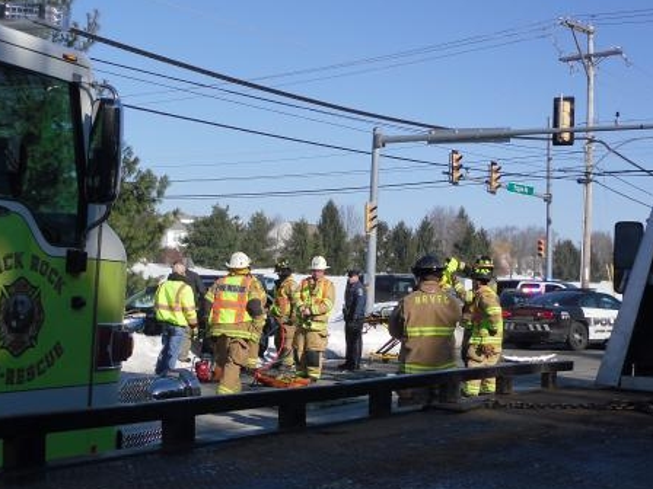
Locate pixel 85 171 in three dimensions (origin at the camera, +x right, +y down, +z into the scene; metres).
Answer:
(-1.20, -0.37, 5.03)

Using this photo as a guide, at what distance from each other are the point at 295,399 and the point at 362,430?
0.47 meters

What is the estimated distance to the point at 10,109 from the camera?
15.3 feet

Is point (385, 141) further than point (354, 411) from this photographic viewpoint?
Yes

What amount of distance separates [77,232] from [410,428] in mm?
2281

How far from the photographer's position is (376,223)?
25.4 metres

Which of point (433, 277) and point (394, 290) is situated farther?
point (394, 290)

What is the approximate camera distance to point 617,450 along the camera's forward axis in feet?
18.0

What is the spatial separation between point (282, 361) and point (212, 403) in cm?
1215

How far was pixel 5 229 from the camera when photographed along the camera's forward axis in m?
4.55

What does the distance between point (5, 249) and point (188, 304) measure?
770 cm

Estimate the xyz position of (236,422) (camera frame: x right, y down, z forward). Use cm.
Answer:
(-95, 189, 1085)

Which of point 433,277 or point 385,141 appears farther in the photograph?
point 385,141

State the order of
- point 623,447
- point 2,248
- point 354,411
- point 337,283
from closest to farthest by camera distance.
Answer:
point 2,248, point 623,447, point 354,411, point 337,283

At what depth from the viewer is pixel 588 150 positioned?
45.2m

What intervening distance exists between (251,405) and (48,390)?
1017 mm

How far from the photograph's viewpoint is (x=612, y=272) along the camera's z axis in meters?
7.90

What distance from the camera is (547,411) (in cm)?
683

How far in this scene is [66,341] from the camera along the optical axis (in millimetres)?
4893

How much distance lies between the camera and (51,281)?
4.81m

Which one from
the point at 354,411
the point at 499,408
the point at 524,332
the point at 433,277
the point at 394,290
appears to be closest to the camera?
the point at 499,408

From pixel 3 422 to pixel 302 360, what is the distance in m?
10.3

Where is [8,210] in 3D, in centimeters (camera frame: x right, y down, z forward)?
(-145, -16, 457)
